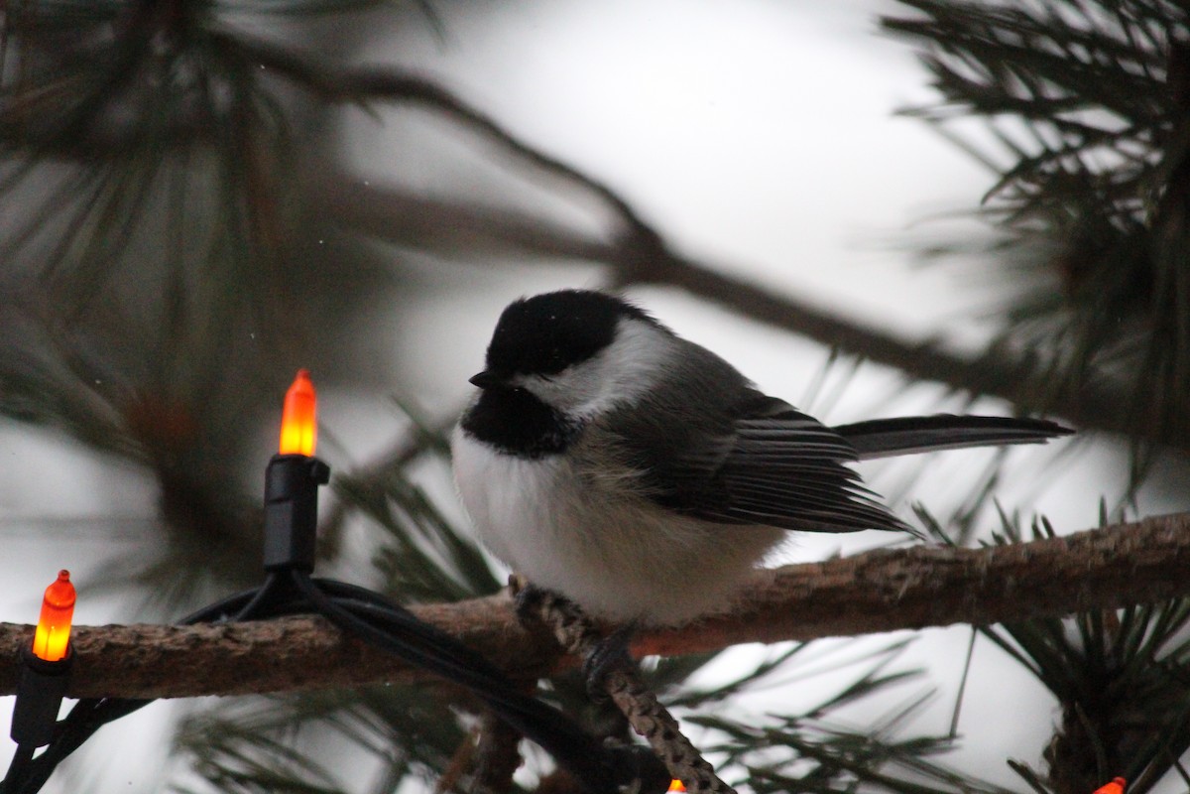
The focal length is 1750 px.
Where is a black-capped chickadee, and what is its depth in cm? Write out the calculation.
Location: (660, 461)
Edge pixels: (451, 442), (1065, 432)
Apparent size = sqrt((1065 - 451)^2 + (442 - 432)^2) = 614 px
Physical size ≈ 11.5 cm
Depth = focal length * physical size / apparent size = 1750 * 11.5 / 614 = 32.8 cm
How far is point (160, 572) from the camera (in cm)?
35.8
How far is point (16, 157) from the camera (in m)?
0.312
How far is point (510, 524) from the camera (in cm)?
31.7
